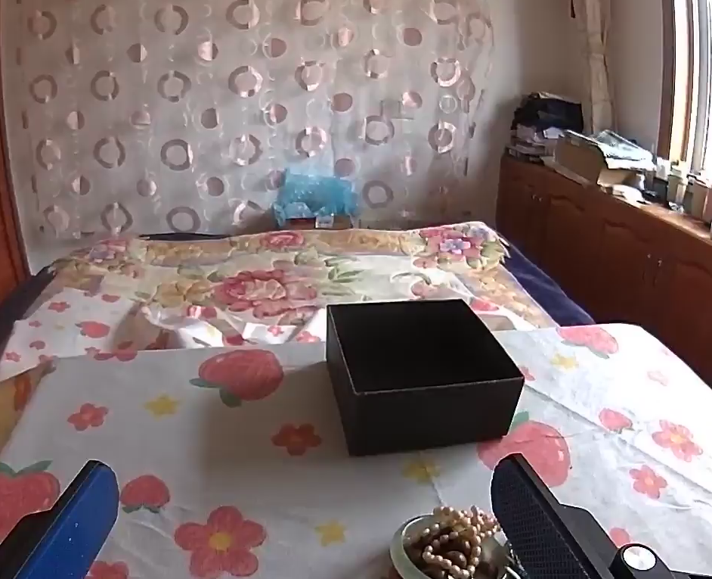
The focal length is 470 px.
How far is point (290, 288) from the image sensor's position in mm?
1230

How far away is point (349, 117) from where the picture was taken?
6.917 ft

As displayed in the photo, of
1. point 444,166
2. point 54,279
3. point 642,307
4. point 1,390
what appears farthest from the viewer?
point 444,166

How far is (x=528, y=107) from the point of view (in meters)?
2.126

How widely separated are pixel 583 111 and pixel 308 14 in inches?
54.74

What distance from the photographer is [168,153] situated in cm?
195.5

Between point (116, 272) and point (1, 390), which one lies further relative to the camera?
point (116, 272)

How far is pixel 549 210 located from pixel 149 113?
73.40 inches

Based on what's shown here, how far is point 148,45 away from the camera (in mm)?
1731

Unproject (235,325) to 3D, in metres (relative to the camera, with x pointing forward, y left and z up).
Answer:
(0.981, 0.260, -0.076)

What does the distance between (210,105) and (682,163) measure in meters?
2.109

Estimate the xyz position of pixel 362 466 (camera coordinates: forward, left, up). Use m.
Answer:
(0.308, -0.006, -0.123)

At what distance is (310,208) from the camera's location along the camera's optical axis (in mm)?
2124

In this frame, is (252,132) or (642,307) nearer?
(642,307)

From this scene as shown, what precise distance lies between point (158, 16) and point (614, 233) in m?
2.100

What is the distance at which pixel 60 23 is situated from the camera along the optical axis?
1.556 m

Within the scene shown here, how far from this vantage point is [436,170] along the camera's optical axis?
2.257m

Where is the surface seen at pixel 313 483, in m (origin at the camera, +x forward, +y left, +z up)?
(0.291, 0.027, -0.129)

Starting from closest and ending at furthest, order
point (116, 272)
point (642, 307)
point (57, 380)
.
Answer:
point (57, 380) < point (116, 272) < point (642, 307)

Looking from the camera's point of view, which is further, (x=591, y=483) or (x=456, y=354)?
(x=456, y=354)

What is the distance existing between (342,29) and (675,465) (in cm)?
211.8

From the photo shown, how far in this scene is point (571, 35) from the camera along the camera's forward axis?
2.043 meters

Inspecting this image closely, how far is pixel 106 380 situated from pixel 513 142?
2336mm
